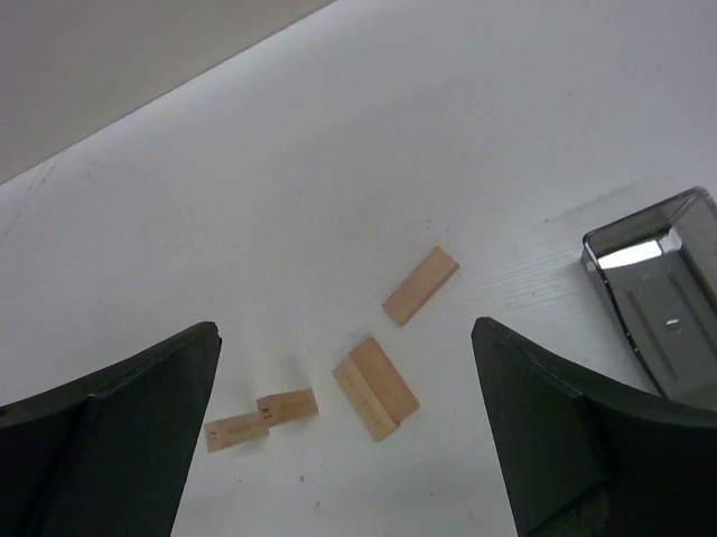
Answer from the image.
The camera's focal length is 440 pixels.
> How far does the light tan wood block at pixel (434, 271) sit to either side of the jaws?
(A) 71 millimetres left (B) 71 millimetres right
(B) 71 millimetres right
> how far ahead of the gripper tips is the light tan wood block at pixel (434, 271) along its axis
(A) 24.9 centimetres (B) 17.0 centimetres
(B) 17.0 centimetres
